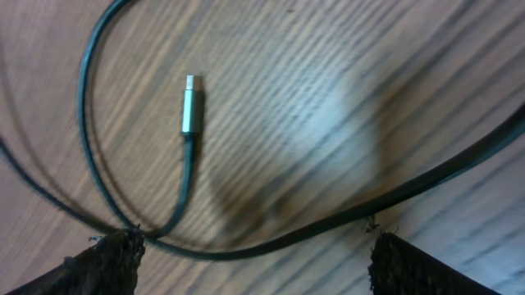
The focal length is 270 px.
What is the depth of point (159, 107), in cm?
14.7
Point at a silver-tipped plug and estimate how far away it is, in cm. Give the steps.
Pixel: (194, 93)
Edges: (192, 135), (194, 76)
Apparent size = sqrt((194 - 192)^2 + (135 - 76)^2) = 59 px
Real size ≈ 3.0 cm
Distance = focal length * real size / apparent size = 270 * 3.0 / 59 = 13.7 cm
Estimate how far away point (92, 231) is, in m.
0.18
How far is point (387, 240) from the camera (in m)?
0.09
